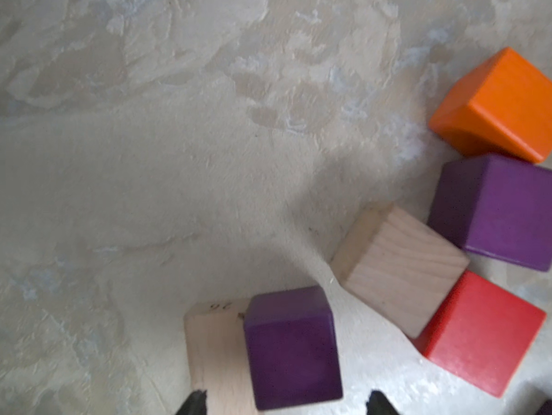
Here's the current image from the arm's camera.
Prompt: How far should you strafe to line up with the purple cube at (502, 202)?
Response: 6.5 cm to the right.

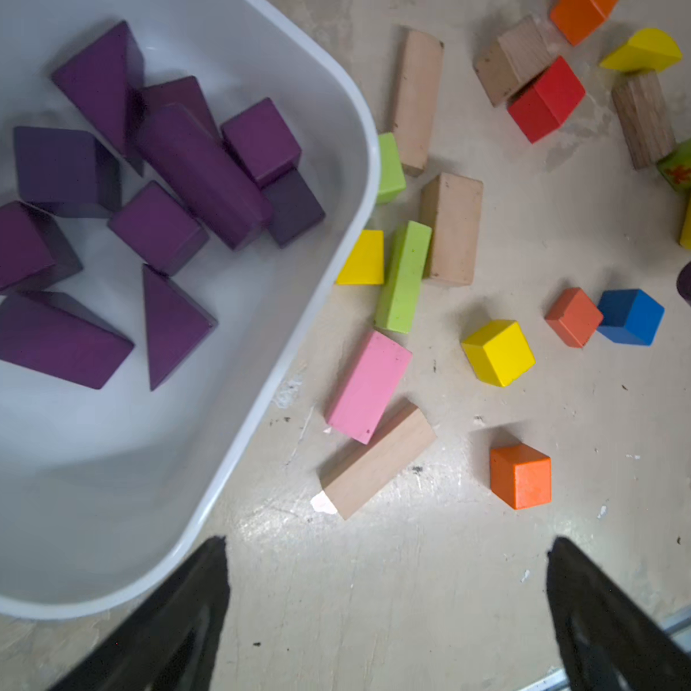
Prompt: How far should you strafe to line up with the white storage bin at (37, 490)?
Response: 17.7 cm to the left.

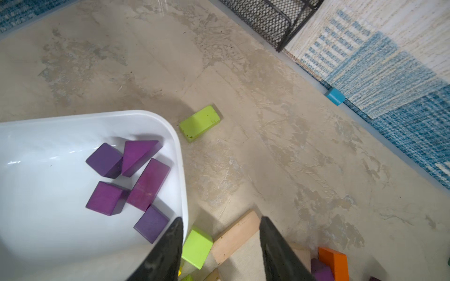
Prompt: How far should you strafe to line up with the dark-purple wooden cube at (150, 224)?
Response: 9.0 cm to the left.

